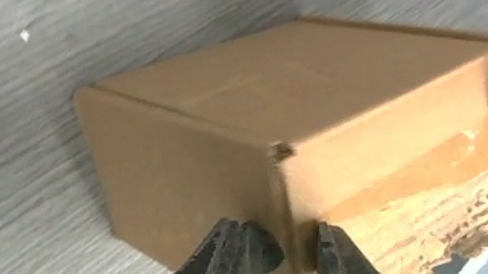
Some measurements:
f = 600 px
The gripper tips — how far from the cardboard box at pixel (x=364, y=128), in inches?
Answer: About 1.3 inches.
